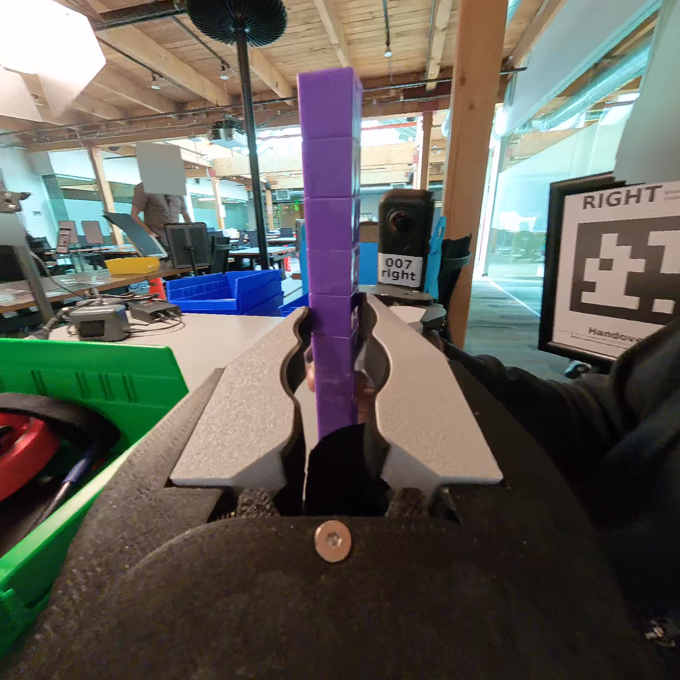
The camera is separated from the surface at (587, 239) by 0.505 metres.
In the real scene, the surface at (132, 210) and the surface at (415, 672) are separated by 4.323 metres, point to point.
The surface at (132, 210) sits 3.331 metres from the camera.
